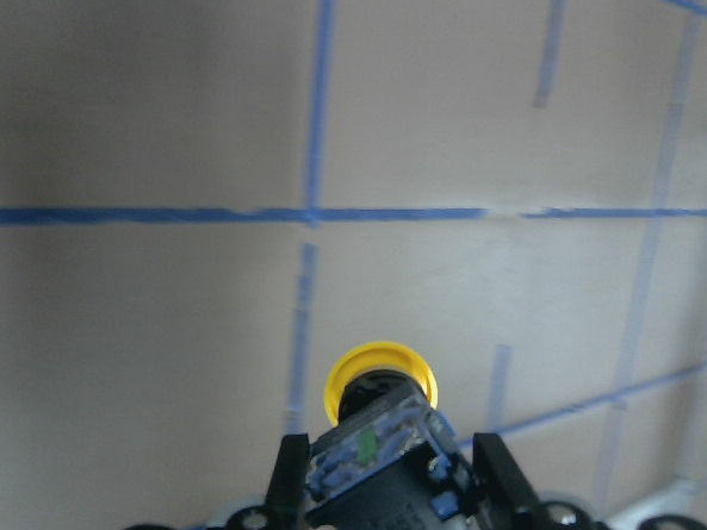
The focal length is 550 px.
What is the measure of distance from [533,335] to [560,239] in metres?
0.098

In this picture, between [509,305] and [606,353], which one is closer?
[509,305]

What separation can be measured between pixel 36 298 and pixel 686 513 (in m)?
0.884

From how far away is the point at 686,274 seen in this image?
0.675 meters

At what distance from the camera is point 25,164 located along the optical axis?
30.4 cm

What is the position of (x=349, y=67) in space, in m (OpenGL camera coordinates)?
(-0.003, 0.142, -0.396)

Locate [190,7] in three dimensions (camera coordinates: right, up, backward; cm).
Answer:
(-9.9, 15.6, -33.4)

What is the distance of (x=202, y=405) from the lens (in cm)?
38.2

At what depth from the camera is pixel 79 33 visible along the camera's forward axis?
30.7 centimetres

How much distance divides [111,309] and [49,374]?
0.169ft

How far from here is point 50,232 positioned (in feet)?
1.036

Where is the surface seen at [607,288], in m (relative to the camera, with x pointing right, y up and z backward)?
(0.273, -0.026, -0.599)

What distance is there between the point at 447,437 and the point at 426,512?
0.017 m

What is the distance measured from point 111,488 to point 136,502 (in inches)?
0.82

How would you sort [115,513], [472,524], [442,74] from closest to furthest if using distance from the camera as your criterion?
[472,524], [115,513], [442,74]

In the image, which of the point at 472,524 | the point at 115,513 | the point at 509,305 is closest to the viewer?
the point at 472,524

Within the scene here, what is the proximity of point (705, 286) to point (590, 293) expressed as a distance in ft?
0.756

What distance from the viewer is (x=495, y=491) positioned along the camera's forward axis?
13.0cm

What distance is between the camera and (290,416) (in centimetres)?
42.0

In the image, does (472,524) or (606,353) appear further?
(606,353)

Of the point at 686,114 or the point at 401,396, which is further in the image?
the point at 686,114

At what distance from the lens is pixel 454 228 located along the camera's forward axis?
1.552 feet

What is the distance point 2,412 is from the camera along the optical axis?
318 millimetres
